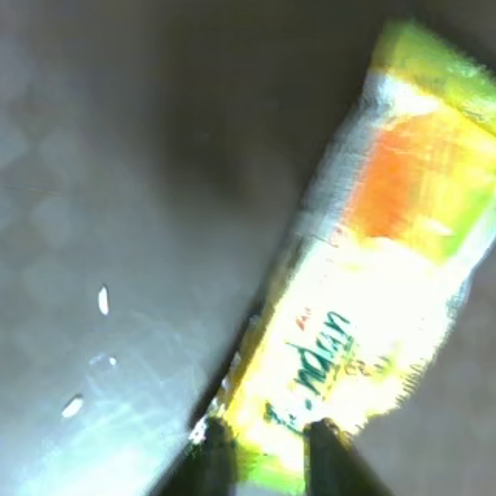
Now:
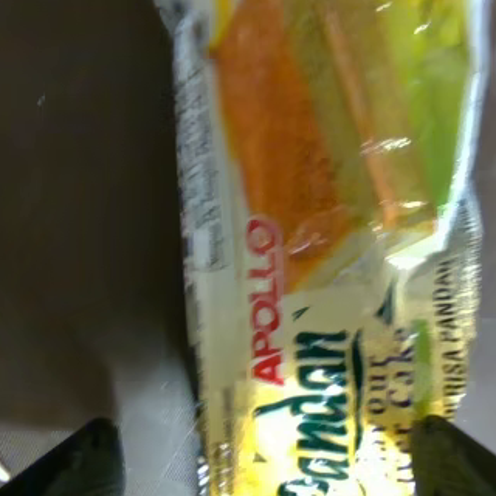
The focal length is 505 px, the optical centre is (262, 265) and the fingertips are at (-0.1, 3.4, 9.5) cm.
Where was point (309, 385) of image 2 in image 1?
[318, 344]
